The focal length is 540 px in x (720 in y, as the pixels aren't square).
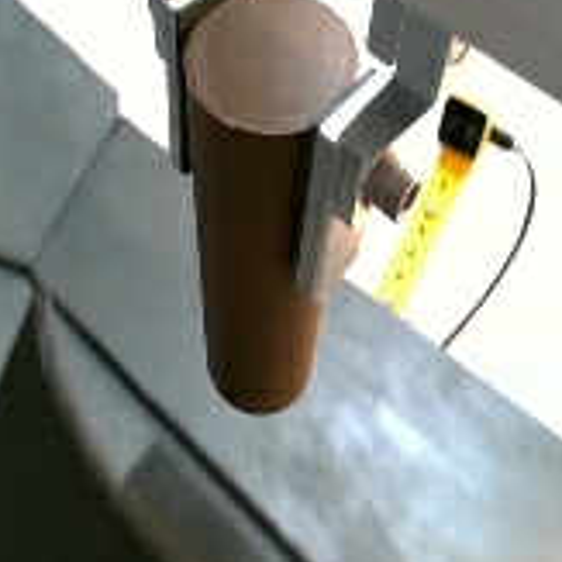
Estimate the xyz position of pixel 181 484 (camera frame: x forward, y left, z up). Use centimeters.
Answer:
(23.6, 4.5, -6.8)

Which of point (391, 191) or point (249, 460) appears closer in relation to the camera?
point (391, 191)

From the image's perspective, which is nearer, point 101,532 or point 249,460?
point 101,532

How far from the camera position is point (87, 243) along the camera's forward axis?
486 mm

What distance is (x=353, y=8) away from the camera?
676mm

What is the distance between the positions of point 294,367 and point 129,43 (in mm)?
712

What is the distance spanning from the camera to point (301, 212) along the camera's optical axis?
5.05 inches

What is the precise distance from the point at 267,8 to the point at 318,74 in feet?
0.071

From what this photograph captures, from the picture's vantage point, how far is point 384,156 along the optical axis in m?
0.112

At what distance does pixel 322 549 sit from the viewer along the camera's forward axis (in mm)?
342

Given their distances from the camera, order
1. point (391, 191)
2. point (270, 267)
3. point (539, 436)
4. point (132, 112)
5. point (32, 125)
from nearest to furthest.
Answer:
point (391, 191), point (270, 267), point (539, 436), point (32, 125), point (132, 112)

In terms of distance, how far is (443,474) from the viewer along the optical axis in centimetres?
38.8

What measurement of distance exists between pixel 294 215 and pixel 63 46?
1.679ft

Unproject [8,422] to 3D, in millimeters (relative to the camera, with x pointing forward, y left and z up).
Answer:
(150, 80, -31)

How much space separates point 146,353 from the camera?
1.371ft

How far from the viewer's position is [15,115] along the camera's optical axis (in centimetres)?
46.8

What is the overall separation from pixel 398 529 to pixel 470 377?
13.2 cm

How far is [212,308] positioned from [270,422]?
0.247 meters

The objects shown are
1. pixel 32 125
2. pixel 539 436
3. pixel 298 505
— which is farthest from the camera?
pixel 32 125

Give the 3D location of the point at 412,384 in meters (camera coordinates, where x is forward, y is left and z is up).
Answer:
(0.433, -0.101, -0.061)

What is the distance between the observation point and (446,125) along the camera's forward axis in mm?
532

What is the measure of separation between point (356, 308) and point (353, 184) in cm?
37.2
